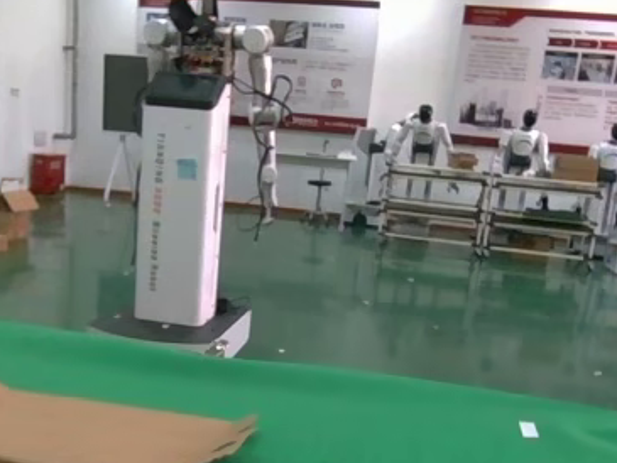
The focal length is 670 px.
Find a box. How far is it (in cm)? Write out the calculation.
Position in the image: (570, 168)
Edges: (555, 166), (597, 170)
Span in pixels = √((597 - 555)² + (170 - 166)²) = 42 px
Physical span ≈ 33.9 cm
Depth = focal length × physical span / span in pixels = 670 × 33.9 / 42 = 540.8 cm
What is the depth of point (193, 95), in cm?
239.4
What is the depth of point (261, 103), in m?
2.84
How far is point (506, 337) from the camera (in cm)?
377.2
